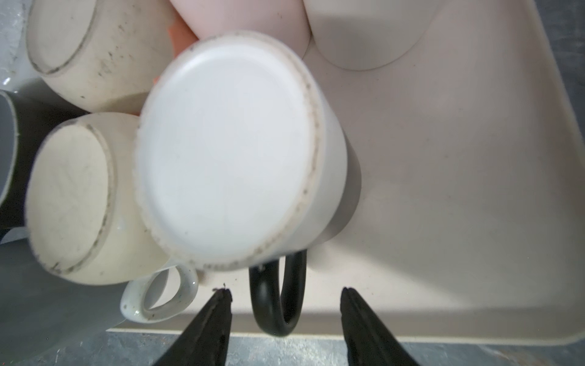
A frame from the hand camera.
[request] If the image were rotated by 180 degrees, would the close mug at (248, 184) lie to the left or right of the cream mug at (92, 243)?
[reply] Left.
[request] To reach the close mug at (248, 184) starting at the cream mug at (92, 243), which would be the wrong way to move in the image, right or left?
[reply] Left.
